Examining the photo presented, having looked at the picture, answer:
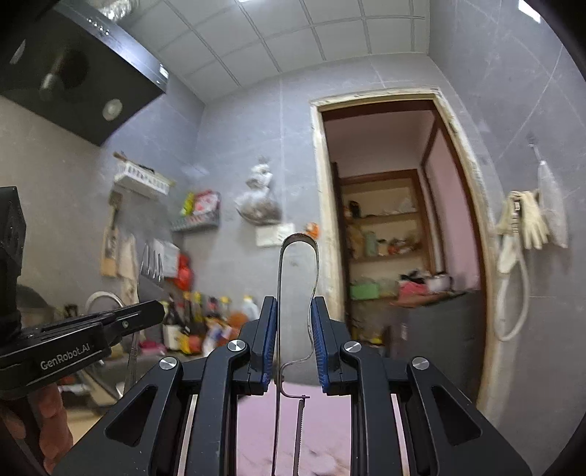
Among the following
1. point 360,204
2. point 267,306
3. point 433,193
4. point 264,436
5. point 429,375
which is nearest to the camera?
point 429,375

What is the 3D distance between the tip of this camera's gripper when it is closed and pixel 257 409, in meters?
0.430

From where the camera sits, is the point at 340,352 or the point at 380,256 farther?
the point at 380,256

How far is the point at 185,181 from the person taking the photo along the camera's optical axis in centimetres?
117.2

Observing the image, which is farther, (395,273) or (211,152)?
(395,273)

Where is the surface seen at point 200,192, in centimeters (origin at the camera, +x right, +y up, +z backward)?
(-50.1, 28.9, -116.5)

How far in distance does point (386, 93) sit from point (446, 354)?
1.460m

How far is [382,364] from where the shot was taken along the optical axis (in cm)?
6.7

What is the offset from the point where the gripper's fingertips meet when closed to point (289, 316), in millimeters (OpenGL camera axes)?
(-8, -257, -755)

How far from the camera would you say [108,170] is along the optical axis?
677 mm

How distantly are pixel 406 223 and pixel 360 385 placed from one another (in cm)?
229.8

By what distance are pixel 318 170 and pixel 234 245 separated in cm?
51.2

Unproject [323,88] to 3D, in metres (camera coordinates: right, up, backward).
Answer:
(0.186, 0.886, -1.042)

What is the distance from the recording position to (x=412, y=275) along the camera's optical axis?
185.1 centimetres

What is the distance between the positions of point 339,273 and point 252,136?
850 mm

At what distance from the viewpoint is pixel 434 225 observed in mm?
1763

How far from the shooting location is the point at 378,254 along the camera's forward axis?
2035mm

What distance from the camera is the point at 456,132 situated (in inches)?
30.48

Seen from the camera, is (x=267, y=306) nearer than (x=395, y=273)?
Yes

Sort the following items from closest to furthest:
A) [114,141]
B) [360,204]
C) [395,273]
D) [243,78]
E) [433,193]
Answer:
[114,141] → [243,78] → [433,193] → [395,273] → [360,204]

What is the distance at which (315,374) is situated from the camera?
2.625 ft

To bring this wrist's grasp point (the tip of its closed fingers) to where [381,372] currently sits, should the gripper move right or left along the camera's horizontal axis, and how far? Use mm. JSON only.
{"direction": "right", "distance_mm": 30}

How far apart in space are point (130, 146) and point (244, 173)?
606 mm

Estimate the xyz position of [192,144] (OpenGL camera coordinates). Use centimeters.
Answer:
(-62.4, 63.6, -123.3)

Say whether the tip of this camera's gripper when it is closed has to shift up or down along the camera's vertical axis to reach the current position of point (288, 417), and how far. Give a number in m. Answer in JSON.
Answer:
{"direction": "down", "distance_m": 0.316}

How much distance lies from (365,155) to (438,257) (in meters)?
1.255

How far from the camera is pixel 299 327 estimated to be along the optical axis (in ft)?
2.832
